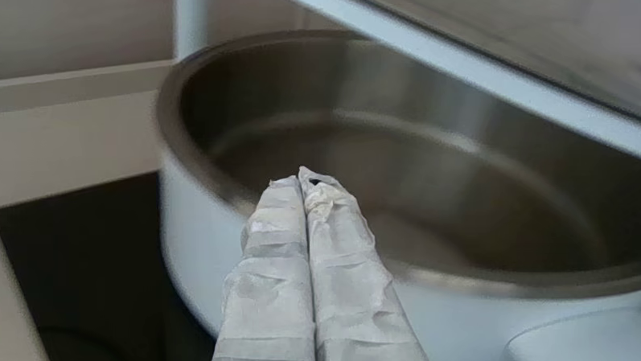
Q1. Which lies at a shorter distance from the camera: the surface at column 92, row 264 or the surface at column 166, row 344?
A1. the surface at column 166, row 344

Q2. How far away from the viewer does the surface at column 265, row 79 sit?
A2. 17.5 inches

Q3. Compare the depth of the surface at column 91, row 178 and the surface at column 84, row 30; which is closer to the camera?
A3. the surface at column 91, row 178

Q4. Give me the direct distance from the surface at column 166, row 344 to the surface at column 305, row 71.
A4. 10.7 inches

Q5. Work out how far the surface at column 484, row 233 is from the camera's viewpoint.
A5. 16.9 inches

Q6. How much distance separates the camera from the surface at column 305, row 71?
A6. 18.4 inches

